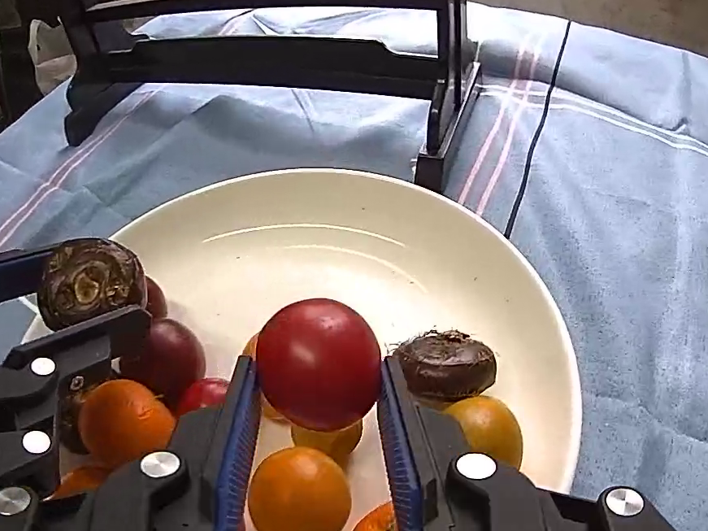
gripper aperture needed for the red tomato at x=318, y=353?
0.029 meters.
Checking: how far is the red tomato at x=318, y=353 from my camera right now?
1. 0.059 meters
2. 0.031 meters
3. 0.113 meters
3
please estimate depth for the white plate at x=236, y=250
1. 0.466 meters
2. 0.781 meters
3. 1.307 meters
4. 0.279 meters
4
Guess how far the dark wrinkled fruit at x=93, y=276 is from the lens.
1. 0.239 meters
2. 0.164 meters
2
